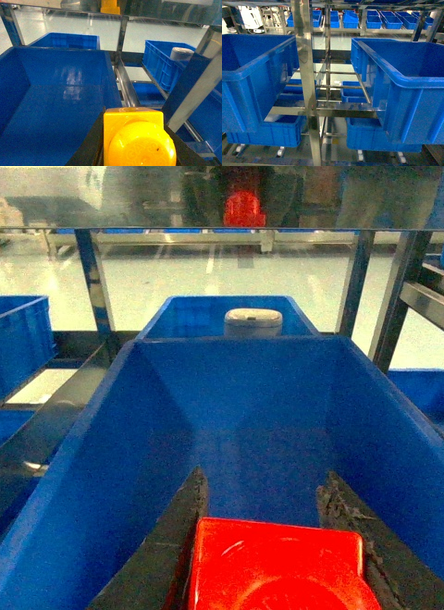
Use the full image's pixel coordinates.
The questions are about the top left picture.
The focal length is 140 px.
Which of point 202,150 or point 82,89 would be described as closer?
point 202,150

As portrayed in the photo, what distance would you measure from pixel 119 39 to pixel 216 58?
791 millimetres

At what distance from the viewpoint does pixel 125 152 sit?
0.200 feet

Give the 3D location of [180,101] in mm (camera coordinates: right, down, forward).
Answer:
(119, 27, 251)

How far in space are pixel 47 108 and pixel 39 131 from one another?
0.096m

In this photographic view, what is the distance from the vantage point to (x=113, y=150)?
2.52 inches

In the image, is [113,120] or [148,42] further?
[148,42]

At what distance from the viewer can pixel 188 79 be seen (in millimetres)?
230

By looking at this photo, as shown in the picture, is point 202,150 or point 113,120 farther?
point 202,150

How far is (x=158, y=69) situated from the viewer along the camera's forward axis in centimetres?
79.2

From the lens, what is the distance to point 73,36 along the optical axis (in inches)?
37.10

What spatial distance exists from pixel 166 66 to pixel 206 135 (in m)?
0.352

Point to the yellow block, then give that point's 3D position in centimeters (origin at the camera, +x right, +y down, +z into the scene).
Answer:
[135,136], at (0.9, 2.2, 6.1)

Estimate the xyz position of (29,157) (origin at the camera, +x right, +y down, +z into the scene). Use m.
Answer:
(-0.223, 0.189, 0.370)

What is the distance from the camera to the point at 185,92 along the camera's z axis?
0.778 feet

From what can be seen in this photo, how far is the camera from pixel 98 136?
6.8 centimetres

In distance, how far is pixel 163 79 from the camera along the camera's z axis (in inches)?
28.95

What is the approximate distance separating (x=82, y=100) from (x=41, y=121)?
165mm
